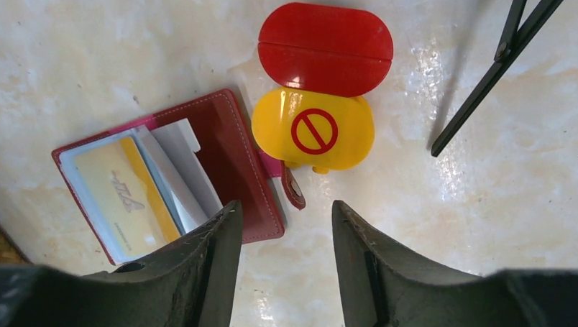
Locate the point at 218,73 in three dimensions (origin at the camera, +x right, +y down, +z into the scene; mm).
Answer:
(-43, -55, 192)

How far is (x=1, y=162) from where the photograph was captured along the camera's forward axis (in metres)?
0.257

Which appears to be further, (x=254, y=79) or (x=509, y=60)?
(x=254, y=79)

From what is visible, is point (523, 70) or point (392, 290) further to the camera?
point (523, 70)

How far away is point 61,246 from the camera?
10.87 inches

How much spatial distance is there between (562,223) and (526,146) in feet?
0.175

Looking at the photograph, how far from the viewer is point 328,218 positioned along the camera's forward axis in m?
0.209

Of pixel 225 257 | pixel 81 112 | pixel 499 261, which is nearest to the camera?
pixel 225 257

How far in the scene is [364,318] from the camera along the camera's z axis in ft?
0.269

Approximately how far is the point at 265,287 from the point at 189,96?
15.2cm

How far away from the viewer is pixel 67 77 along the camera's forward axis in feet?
0.711

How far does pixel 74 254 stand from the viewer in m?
0.276

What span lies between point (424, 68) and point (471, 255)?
0.400ft

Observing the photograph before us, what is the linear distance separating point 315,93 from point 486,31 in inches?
3.64

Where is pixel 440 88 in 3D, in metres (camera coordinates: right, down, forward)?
(0.083, -0.041, 0.167)

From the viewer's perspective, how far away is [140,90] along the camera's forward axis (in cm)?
20.7

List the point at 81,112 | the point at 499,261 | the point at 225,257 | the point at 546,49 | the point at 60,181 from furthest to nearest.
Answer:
1. the point at 60,181
2. the point at 81,112
3. the point at 499,261
4. the point at 546,49
5. the point at 225,257

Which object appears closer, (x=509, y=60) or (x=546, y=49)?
(x=509, y=60)

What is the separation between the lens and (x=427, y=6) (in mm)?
155

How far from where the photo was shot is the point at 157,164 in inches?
8.22

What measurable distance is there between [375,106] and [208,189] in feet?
0.399

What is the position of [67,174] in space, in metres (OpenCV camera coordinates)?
(-0.163, 0.008, 0.231)

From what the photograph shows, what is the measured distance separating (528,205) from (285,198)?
0.481 feet
